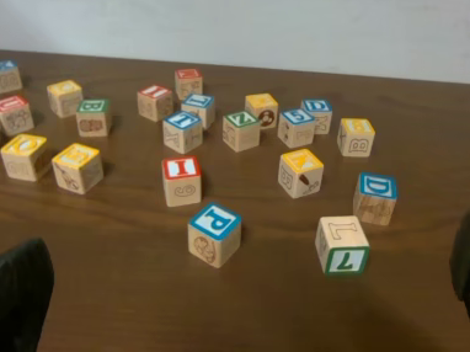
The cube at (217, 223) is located 8 in from the end effector's fingertips.
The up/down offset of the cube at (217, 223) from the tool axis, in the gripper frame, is 4 in down.
